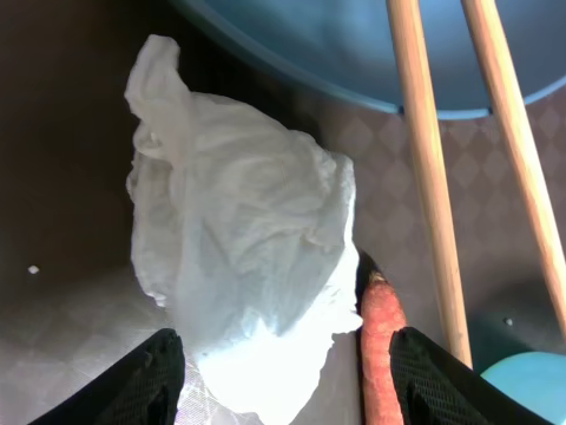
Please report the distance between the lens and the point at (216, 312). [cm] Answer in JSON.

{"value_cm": 10}

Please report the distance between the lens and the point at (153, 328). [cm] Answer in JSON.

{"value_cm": 13}

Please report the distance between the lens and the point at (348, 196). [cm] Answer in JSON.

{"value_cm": 12}

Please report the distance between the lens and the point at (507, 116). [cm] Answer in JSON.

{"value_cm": 10}

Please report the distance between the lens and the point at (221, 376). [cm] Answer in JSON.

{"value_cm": 11}

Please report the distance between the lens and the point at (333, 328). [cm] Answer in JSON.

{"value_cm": 13}

